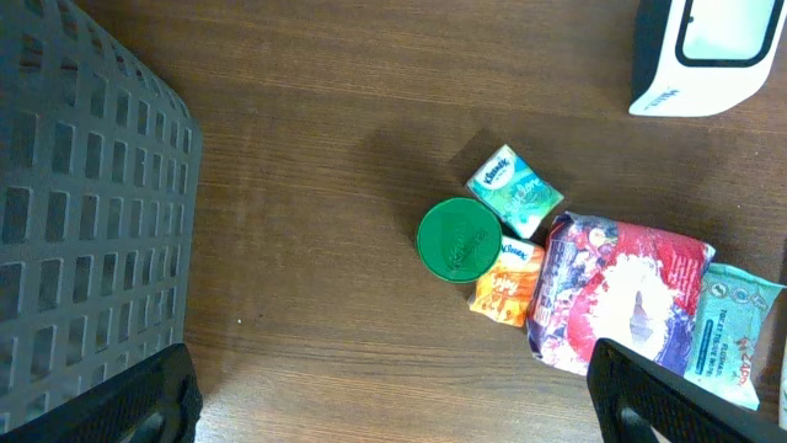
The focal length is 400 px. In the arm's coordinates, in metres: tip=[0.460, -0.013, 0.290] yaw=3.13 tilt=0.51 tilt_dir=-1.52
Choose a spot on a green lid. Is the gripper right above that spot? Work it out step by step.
Green lid: pixel (460, 235)
Going straight down, the gripper lands at: (403, 271)
Gap right in the picture ≈ 0.044 m
Gap up in the picture ≈ 0.035 m
Picture right, in the arm's axes = (cos(yaw), sin(yaw)) = (cos(3.13), sin(3.13)) = (-1.000, 0.012)
Picture up, in the arm's axes = (-sin(yaw), cos(yaw)) = (-0.012, -1.000)
Move = gap right × picture right + gap up × picture up = 0.044 × (-1.000, 0.012) + 0.035 × (-0.012, -1.000) = (-0.044, -0.034) m
Target = tip + move = (0.460, -0.013) + (-0.044, -0.034) = (0.416, -0.047) m
Distance to move = √((-0.044)² + (-0.034)²) = 0.056 m
Lined up (within 0.02 m)? 0.056 ≥ 0.02, so no
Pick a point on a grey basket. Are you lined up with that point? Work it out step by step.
Grey basket: pixel (102, 137)
Going straight down, the gripper lands at: (403, 271)
Gap right in the picture ≈ -0.190 m
Gap up in the picture ≈ 0.093 m
Picture right, in the arm's axes = (cos(yaw), sin(yaw)) = (cos(3.13), sin(3.13)) = (-1.000, 0.012)
Picture up, in the arm's axes = (-sin(yaw), cos(yaw)) = (-0.012, -1.000)
Move = gap right × picture right + gap up × picture up = -0.190 × (-1.000, 0.012) + 0.093 × (-0.012, -1.000) = (0.189, -0.095) m
Target = tip + move = (0.460, -0.013) + (0.189, -0.095) = (0.649, -0.108) m
Distance to move = √(0.189² + (-0.095)²) = 0.212 m
Lined up (within 0.02 m)? 0.212 ≥ 0.02, so no
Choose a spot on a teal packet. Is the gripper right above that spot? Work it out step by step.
Teal packet: pixel (507, 185)
Going straight down, the gripper lands at: (403, 271)
Gap right in the picture ≈ 0.092 m
Gap up in the picture ≈ 0.081 m
Picture right, in the arm's axes = (cos(yaw), sin(yaw)) = (cos(3.13), sin(3.13)) = (-1.000, 0.012)
Picture up, in the arm's axes = (-sin(yaw), cos(yaw)) = (-0.012, -1.000)
Move = gap right × picture right + gap up × picture up = 0.092 × (-1.000, 0.012) + 0.081 × (-0.012, -1.000) = (-0.093, -0.080) m
Target = tip + move = (0.460, -0.013) + (-0.093, -0.080) = (0.367, -0.093) m
Distance to move = √((-0.093)² + (-0.080)²) = 0.123 m
Lined up (within 0.02 m)? 0.123 ≥ 0.02, so no
